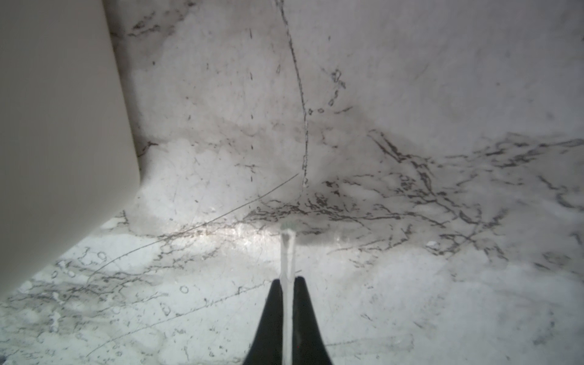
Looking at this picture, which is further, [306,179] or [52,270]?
[52,270]

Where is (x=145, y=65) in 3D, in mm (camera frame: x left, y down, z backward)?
(63, -46, -93)

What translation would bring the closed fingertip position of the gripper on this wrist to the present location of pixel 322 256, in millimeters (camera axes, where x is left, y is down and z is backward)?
(-22, -8, -20)

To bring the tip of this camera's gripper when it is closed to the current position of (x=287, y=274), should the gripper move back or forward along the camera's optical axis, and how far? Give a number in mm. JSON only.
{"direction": "forward", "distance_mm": 25}

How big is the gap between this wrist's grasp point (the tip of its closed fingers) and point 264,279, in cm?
3.0

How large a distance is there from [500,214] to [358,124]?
8.3 cm

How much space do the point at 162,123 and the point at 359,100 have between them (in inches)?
3.66

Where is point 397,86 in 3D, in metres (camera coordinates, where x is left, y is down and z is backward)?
(-0.049, -0.035, -0.087)

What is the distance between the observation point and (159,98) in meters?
0.096

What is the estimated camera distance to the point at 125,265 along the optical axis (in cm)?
12.6

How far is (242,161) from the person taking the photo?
0.334 feet

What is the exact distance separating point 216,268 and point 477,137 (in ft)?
0.479

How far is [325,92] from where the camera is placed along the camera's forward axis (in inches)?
3.55

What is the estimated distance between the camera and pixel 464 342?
12.4 centimetres

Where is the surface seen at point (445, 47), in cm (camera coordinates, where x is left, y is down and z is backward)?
(-6.5, -4.8, -8.2)

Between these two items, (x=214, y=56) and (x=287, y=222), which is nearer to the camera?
(x=214, y=56)

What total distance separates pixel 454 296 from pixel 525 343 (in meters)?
0.054

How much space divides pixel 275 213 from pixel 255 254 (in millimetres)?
28

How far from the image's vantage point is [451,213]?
10.2cm

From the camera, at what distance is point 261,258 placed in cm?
11.7

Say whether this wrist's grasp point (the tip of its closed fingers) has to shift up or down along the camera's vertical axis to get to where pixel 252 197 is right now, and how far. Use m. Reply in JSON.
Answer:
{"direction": "up", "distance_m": 0.039}

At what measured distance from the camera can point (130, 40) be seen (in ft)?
0.296

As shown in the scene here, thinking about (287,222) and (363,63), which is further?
(287,222)

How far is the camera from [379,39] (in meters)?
0.083

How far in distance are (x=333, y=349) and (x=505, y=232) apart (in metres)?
0.116
